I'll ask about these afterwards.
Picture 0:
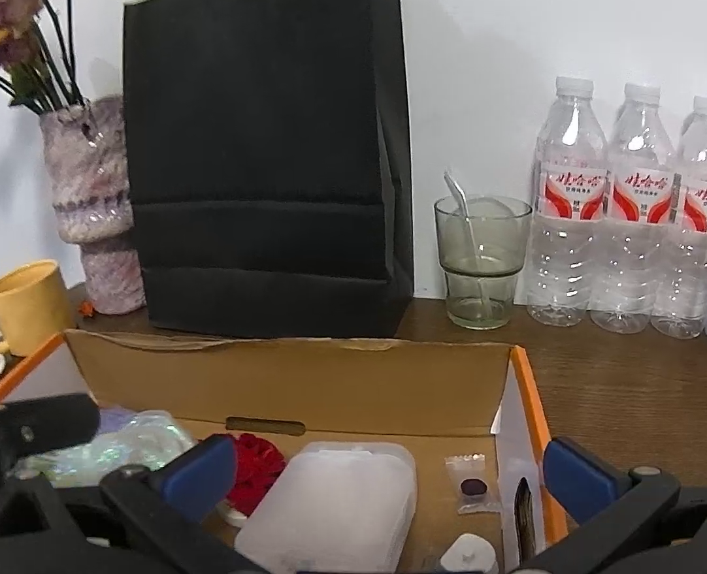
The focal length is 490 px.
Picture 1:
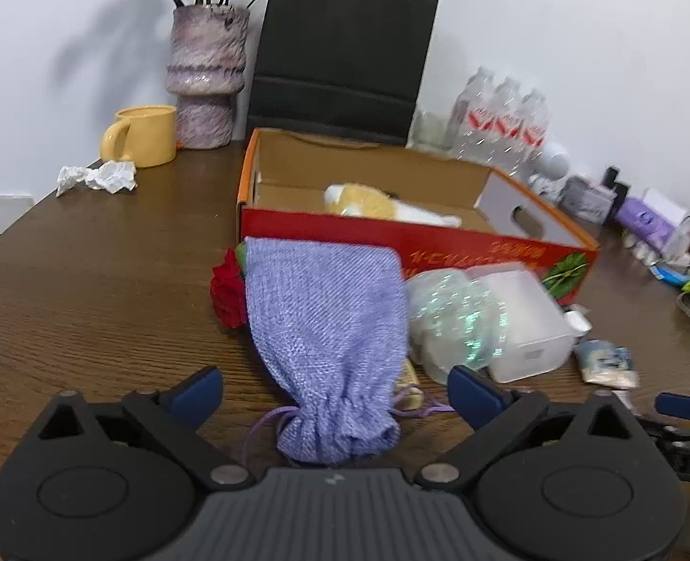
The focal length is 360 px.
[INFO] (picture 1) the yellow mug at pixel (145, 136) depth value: 40.7 centimetres
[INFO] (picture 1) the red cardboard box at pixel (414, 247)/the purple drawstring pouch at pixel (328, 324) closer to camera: The purple drawstring pouch
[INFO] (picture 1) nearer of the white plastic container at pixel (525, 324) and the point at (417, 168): The white plastic container at pixel (525, 324)
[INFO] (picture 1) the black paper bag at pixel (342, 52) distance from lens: 46.1 centimetres
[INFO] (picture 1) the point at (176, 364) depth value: 19.1 centimetres
